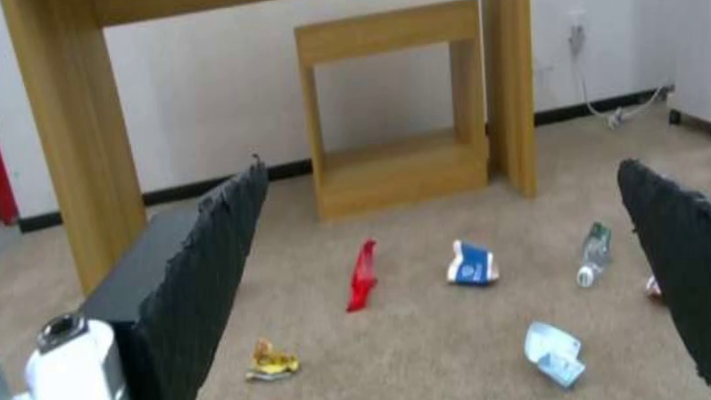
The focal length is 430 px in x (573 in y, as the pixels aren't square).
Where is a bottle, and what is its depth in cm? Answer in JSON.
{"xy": [598, 243], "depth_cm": 98.2}
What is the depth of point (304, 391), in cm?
79.6
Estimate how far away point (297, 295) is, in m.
1.06
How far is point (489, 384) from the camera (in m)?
0.75
